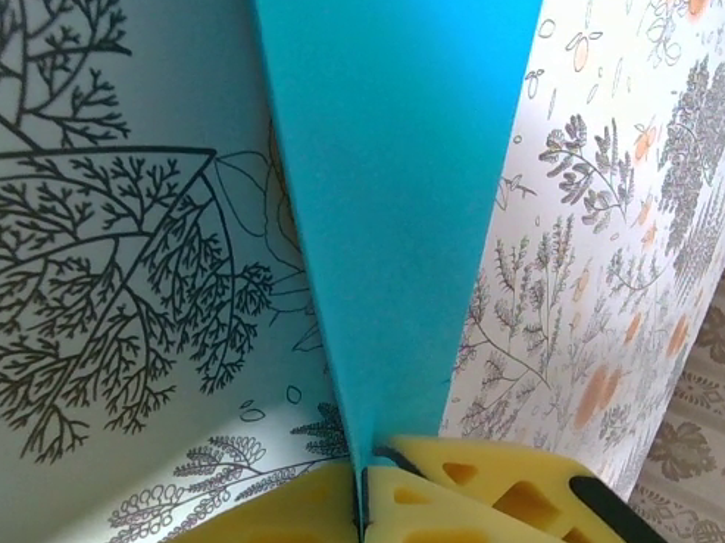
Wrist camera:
Query: From the fingertips, how far forward (along the gripper axis) is the blue paper @ column 388, row 152? No need to be exact. Tell me briefly.
Result: 4 centimeters or so.
Query: My hand camera: how far up or down to the blue paper @ column 388, row 152 from my aim? No need to be exact. Tell me briefly.
Result: A correction of 5 centimeters up.
